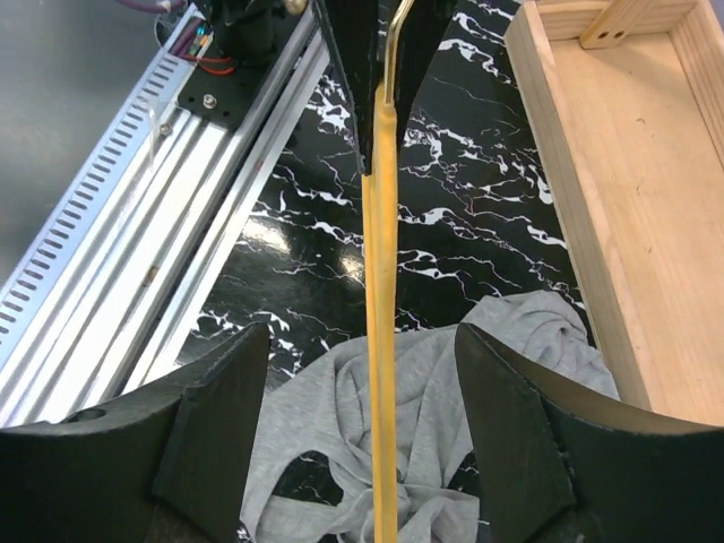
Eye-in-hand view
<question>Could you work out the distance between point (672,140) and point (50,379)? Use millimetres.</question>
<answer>706 millimetres</answer>
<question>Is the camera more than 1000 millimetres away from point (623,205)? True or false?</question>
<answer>false</answer>
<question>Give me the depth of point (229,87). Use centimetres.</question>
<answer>47.3 centimetres</answer>
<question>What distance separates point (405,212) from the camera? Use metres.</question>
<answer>0.469 metres</answer>
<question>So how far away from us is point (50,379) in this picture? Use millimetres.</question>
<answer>392 millimetres</answer>
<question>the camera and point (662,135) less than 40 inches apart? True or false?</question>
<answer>true</answer>
